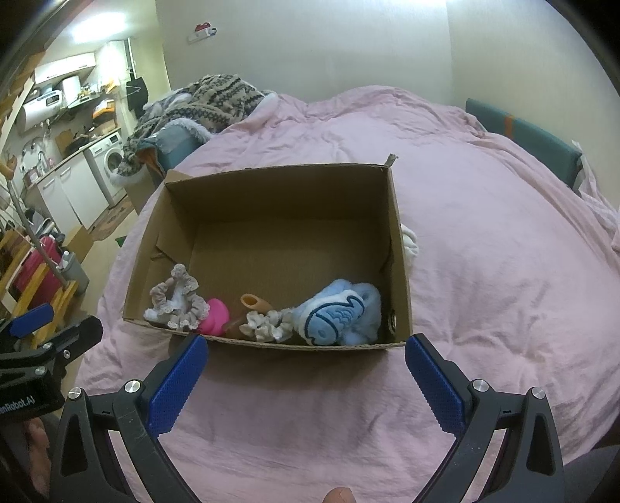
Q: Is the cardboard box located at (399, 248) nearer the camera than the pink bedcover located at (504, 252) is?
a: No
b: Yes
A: b
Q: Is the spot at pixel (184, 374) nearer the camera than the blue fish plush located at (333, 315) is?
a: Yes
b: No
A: a
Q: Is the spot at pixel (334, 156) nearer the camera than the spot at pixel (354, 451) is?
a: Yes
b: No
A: b
